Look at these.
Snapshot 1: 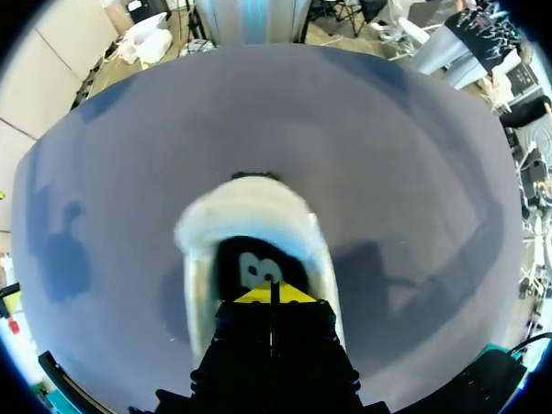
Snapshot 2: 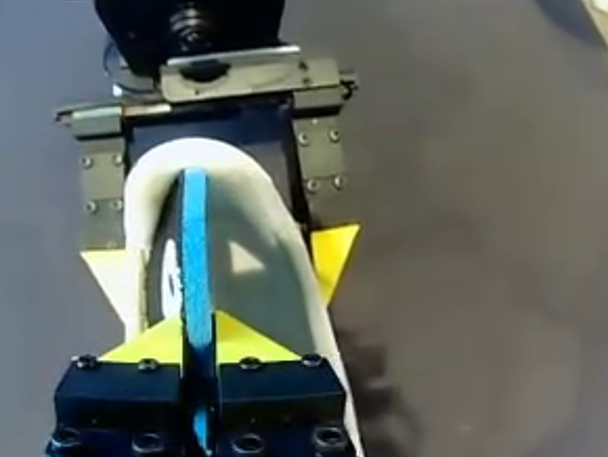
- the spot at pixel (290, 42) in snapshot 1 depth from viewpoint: 48 cm
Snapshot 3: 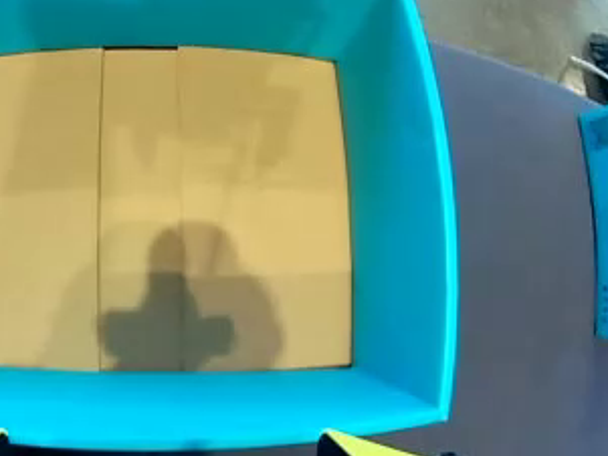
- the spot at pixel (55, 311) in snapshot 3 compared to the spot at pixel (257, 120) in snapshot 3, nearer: The spot at pixel (55, 311) in snapshot 3
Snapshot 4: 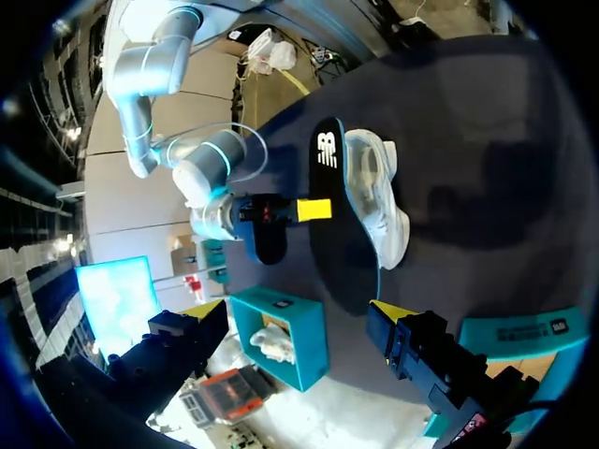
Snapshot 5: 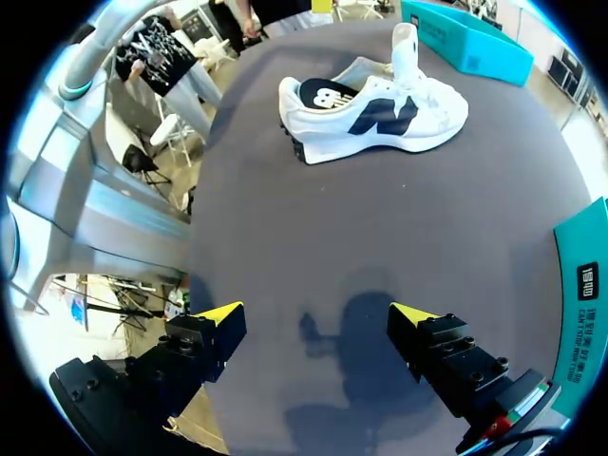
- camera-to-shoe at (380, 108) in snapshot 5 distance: 20 cm
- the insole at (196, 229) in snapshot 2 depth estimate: 10 cm
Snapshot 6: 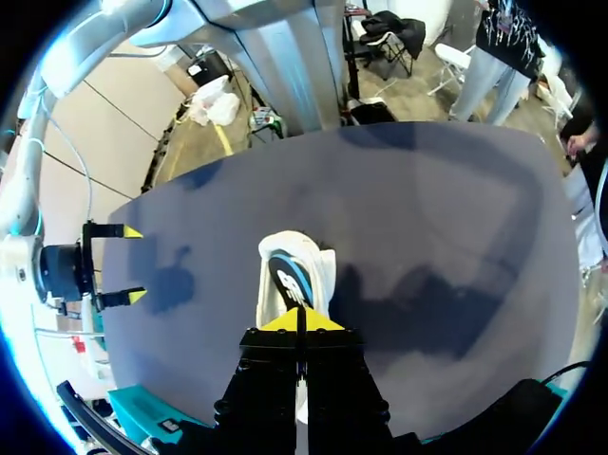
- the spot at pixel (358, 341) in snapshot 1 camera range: 16 cm
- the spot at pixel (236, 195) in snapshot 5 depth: 31 cm
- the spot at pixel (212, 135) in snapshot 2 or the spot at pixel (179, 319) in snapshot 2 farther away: The spot at pixel (212, 135) in snapshot 2
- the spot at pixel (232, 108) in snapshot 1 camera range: 18 cm
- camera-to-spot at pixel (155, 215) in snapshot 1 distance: 17 cm
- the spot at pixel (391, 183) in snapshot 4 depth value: 39 cm
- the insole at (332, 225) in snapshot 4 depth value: 23 cm
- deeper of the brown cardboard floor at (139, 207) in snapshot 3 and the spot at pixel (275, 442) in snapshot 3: The brown cardboard floor at (139, 207) in snapshot 3
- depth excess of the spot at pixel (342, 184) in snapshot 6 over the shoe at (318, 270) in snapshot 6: 11 cm
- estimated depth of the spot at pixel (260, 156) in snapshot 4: 71 cm
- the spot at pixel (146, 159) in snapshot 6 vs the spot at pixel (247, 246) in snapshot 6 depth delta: 134 cm
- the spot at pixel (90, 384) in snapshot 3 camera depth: 26 cm
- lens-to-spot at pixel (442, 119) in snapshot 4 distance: 28 cm
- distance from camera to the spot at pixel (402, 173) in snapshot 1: 18 cm
